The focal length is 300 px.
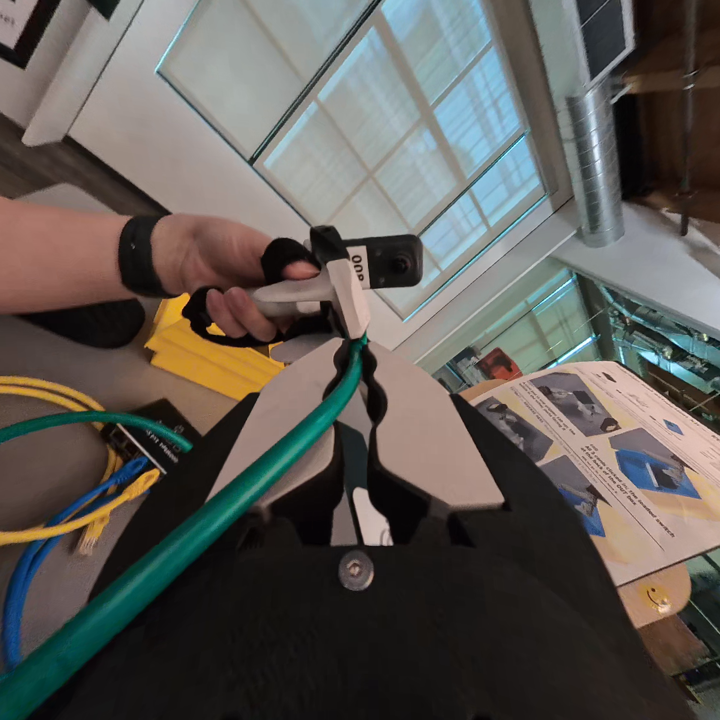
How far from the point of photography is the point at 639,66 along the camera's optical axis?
210.7 cm

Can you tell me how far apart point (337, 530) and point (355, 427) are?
0.29m

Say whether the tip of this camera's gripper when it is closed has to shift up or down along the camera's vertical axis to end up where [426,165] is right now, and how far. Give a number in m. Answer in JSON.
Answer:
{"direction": "up", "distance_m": 1.791}

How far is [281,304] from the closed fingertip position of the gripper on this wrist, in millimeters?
96

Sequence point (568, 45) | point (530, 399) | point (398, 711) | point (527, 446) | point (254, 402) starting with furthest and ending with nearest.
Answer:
point (568, 45) → point (530, 399) → point (527, 446) → point (254, 402) → point (398, 711)

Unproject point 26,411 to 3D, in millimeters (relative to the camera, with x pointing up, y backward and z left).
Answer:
(-45, -263, 290)

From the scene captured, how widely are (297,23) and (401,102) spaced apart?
873mm

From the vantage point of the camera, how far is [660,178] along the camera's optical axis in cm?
284.5

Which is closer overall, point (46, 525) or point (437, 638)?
point (437, 638)

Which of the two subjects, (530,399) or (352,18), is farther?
(352,18)

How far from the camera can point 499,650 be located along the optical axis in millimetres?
42

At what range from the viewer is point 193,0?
71.45 inches

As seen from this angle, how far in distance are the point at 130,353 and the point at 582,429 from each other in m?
0.63

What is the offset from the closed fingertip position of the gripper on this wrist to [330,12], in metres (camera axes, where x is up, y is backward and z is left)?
(2.339, -1.892, 0.200)

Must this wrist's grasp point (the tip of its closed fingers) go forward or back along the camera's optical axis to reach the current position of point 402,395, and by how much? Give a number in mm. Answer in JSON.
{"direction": "back", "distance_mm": 50}

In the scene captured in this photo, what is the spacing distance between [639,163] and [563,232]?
2.632ft

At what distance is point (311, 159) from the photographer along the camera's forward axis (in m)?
2.51

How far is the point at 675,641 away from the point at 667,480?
2.31 m

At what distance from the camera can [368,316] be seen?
0.16 meters

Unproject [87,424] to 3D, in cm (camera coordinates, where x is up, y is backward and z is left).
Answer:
(-6.2, -29.2, 26.4)

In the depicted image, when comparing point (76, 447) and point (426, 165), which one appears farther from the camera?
point (426, 165)

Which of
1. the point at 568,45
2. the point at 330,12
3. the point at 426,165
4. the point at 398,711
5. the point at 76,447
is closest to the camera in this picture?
the point at 398,711

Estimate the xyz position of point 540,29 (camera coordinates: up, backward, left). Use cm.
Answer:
(203.9, -186.3, -111.6)

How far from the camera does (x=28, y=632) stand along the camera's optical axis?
18.9cm

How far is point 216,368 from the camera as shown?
0.42m

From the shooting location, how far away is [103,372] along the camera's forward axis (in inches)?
13.39

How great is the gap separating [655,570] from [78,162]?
3.12 m
